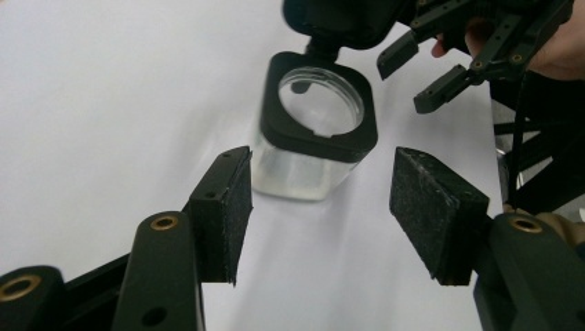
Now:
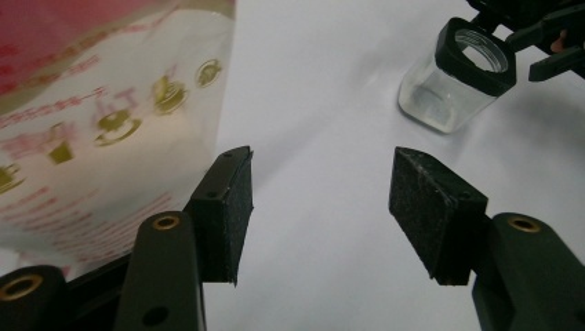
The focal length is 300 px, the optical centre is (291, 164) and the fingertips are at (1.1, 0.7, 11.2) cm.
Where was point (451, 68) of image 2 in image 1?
[289, 144]
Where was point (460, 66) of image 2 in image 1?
[297, 142]
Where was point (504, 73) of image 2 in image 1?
[356, 134]
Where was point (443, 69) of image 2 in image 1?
[280, 148]
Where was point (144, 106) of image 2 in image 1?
out of view
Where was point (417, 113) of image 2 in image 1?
[274, 190]
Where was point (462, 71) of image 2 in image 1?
[302, 145]
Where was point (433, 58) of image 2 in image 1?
[262, 137]
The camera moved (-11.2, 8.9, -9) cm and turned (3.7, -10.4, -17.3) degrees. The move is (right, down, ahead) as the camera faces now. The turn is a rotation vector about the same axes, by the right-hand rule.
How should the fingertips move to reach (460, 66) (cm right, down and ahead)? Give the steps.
Match in image 1: (297, 142)
Lens distortion: small
With the camera's turn undone = (297, 142) rotated by (-3.7, 10.4, 17.3) degrees = (355, 172)
Shift in y = 172 - 66 = 106 px
Pixels from centre = 172 - 164 = 8 px
Depth = (focal length × move down - pixels from centre × move ahead) / shift = (300 × 8.9 - 8 × (-9)) / 106 = (2670 - (-72)) / 106 = 2742 / 106 = 25.9 cm
Right of the camera ≈ 14.8 cm
Down from the camera ≈ -8.5 cm
Offset = (right, down, depth) - fingertips = (14.8, -8.5, 25.9) - (1.1, 0.7, 11.2) = (13.7, -9.2, 14.7) cm
Is that point where the fingertips would close? no
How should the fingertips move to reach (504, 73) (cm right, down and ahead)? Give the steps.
Match in image 1: (356, 134)
Lens distortion: small
With the camera's turn undone = (356, 134) rotated by (-3.7, 10.4, 17.3) degrees = (419, 182)
Shift in y = 182 - 73 = 109 px
Pixels from centre = 182 - 164 = 18 px
Depth = (focal length × move down - pixels from centre × move ahead) / shift = (300 × 8.9 - 18 × (-9)) / 109 = (2670 - (-162)) / 109 = 2832 / 109 = 26.0 cm
Right of the camera ≈ 18.7 cm
Down from the camera ≈ -8.0 cm
Offset = (right, down, depth) - fingertips = (18.7, -8.0, 26.0) - (1.1, 0.7, 11.2) = (17.6, -8.7, 14.8) cm
Is that point where the fingertips would close? no
